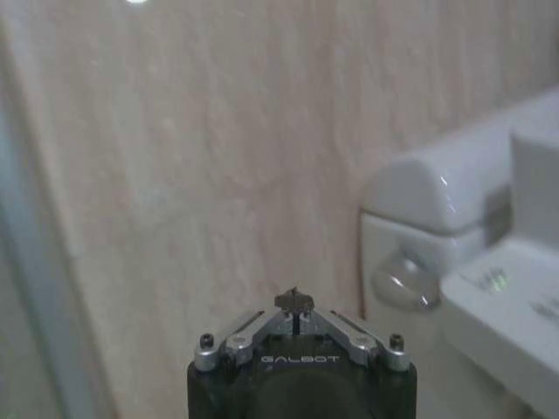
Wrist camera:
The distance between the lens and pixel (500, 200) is 32.0 centimetres.
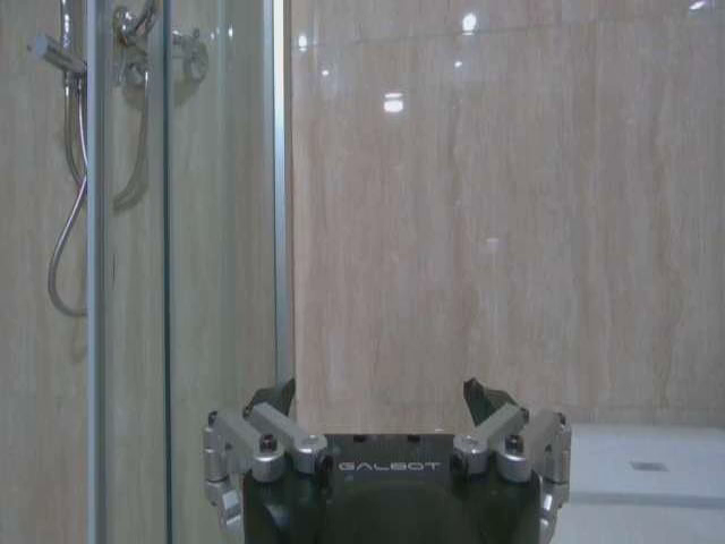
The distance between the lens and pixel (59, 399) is 75.9 centimetres.
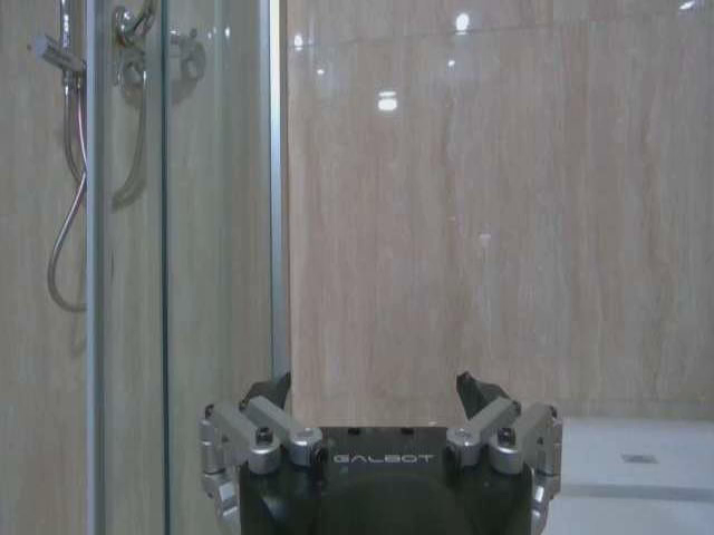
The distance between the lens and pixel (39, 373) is 73.1 centimetres.
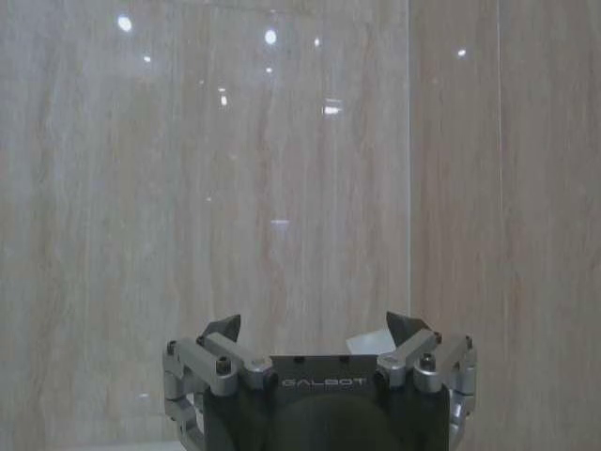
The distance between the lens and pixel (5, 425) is 50.1 centimetres.
